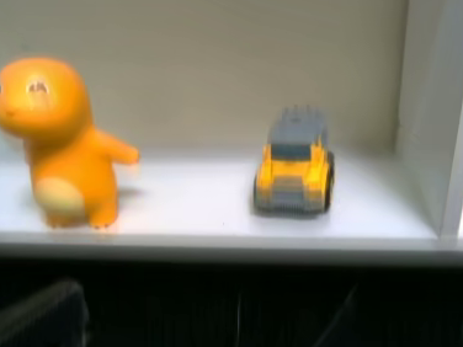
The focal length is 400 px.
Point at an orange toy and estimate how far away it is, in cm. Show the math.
Position in the image: (42, 100)
Endpoints: (28, 59), (110, 223)
Span in pixels = sqrt((110 - 28)^2 + (223 - 59)^2) = 183 px
Physical span ≈ 14.0 cm
Distance = focal length * physical span / span in pixels = 400 * 14.0 / 183 = 30.6 cm
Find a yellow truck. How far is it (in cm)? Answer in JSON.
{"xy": [293, 181], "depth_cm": 32.0}
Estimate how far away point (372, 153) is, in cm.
44.4
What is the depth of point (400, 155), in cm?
42.3
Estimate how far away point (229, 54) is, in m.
0.436
